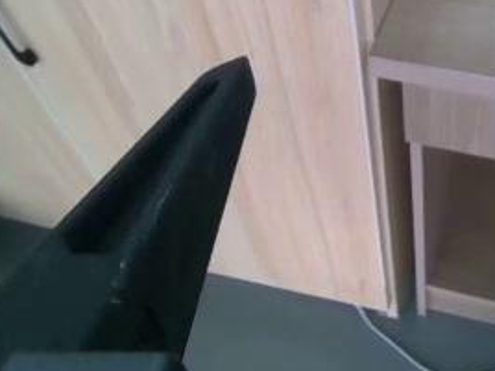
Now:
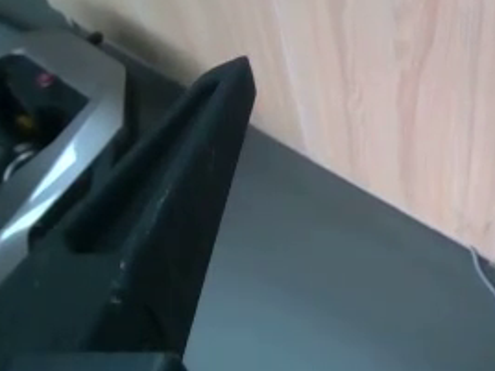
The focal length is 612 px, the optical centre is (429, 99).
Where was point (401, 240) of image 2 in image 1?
[280, 316]
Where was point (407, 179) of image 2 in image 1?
[265, 258]
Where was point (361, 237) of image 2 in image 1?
[234, 326]
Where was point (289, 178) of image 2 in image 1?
hidden
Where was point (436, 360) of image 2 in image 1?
out of view
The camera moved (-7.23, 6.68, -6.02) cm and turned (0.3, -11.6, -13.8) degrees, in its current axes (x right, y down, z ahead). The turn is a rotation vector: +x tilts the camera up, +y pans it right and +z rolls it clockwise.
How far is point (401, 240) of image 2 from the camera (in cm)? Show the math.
Match in image 1: (280, 316)
Lens distortion: small
Without the rotation = (280, 316) rotated by (-0.3, 11.6, 13.8) degrees = (360, 286)
Shift in y = 286 - 240 = 46 px
Pixels from centre = 286 - 99 = 187 px
Depth = (focal length × move down - pixels from centre × move ahead) / shift = (612 × 6.68 - 187 × (-6.02)) / 46 = (4088.16 - (-1125.74)) / 46 = 5213.9 / 46 = 113.3 cm
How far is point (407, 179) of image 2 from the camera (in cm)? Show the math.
Match in image 1: (265, 258)
Lens distortion: small
Without the rotation = (265, 258) rotated by (-0.3, 11.6, 13.8) degrees = (359, 228)
Shift in y = 228 - 179 = 49 px
Pixels from centre = 228 - 99 = 129 px
Depth = (focal length × move down - pixels from centre × move ahead) / shift = (612 × 6.68 - 129 × (-6.02)) / 49 = (4088.16 - (-776.58)) / 49 = 4864.74 / 49 = 99.3 cm
